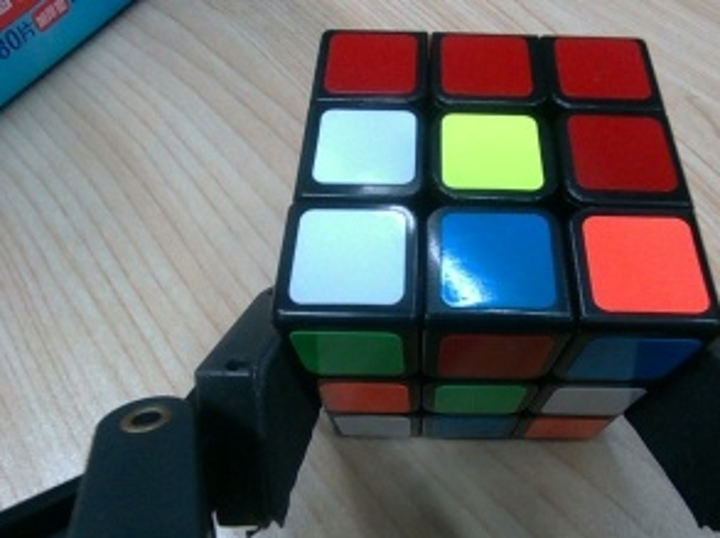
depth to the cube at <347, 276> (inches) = 2.4
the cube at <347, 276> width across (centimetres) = 1.5
